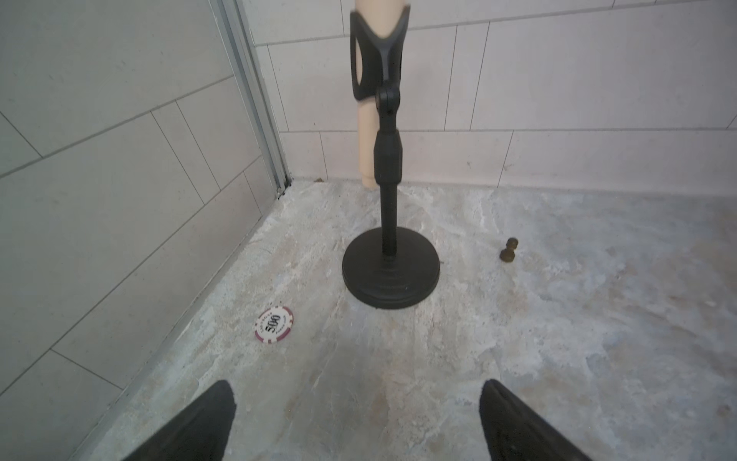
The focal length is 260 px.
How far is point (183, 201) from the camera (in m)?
0.308
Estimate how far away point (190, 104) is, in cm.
30.2
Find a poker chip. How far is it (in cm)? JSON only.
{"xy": [273, 324], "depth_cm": 26.6}
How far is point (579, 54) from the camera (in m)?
0.309
